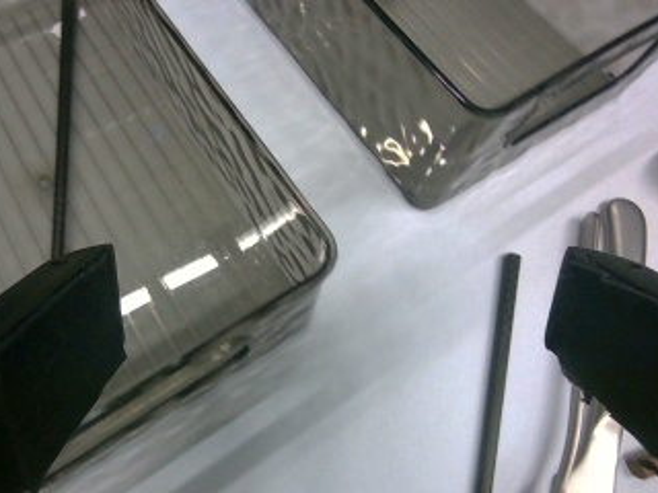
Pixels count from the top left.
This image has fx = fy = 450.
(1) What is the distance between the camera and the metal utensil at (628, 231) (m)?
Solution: I'd say 0.228 m.
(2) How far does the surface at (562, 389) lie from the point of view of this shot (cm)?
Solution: It's about 20.0 cm away.
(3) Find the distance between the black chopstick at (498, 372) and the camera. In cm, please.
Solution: 19.9 cm or so.
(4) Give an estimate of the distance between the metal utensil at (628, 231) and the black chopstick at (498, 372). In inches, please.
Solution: Roughly 3.9 in in a straight line.
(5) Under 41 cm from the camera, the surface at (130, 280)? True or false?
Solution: true
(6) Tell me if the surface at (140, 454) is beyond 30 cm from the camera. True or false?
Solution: false
